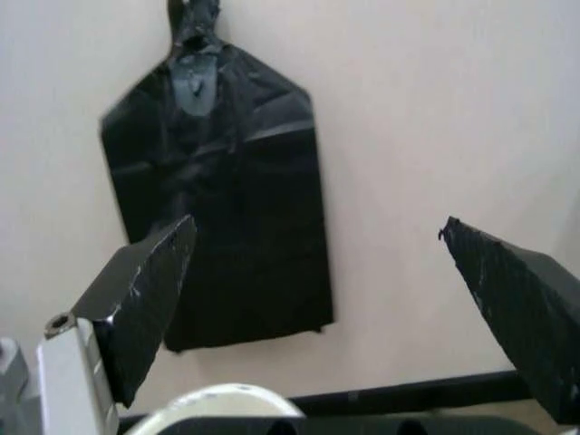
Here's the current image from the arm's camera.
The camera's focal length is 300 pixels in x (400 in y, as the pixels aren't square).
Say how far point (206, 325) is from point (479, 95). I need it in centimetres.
50.9
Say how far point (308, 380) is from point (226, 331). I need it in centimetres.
20.8
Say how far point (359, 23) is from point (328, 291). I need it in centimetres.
30.2
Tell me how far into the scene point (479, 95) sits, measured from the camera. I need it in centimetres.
43.5
